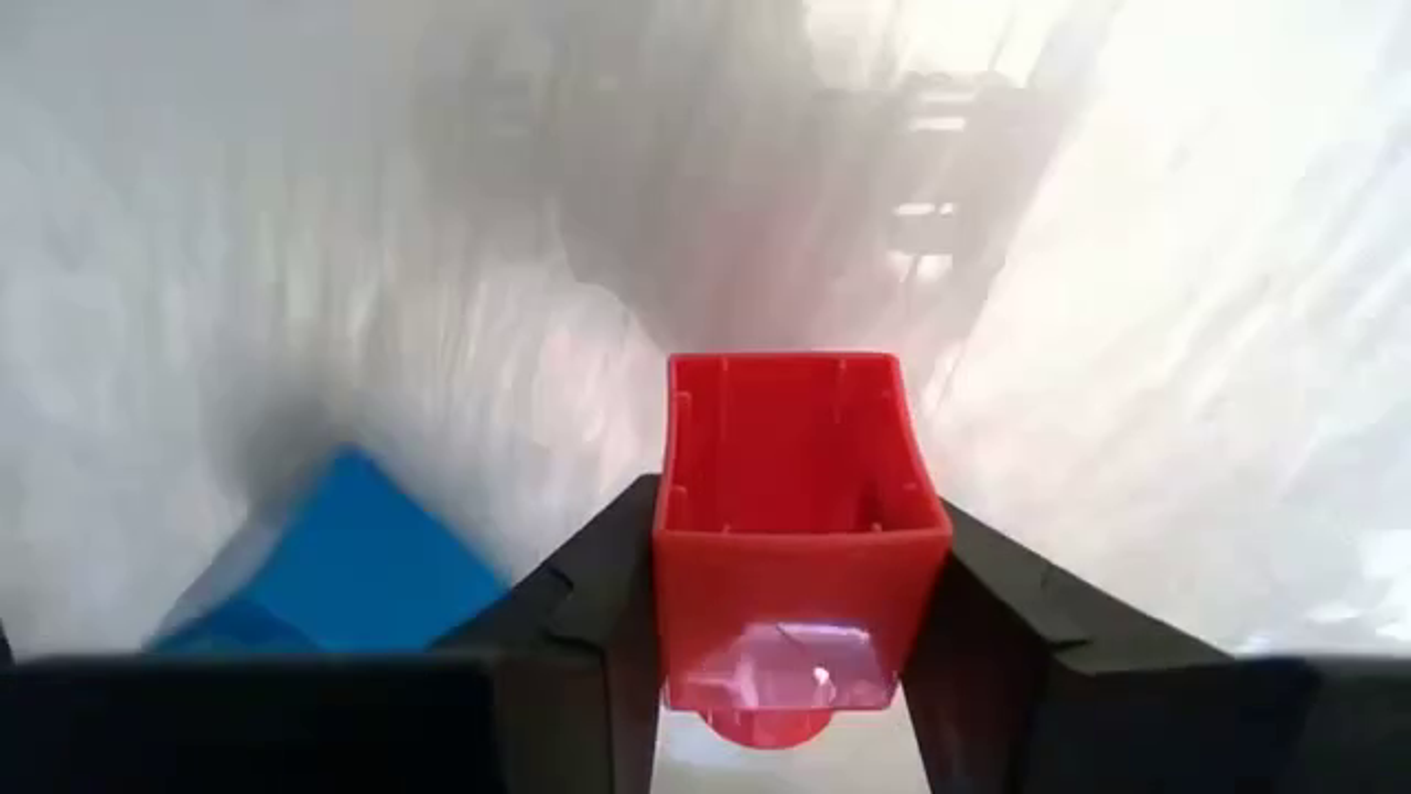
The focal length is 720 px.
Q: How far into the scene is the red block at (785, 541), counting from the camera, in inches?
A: 3.0 inches.
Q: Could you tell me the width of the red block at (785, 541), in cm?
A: 3.2 centimeters.
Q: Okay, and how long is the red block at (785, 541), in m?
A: 0.052 meters.
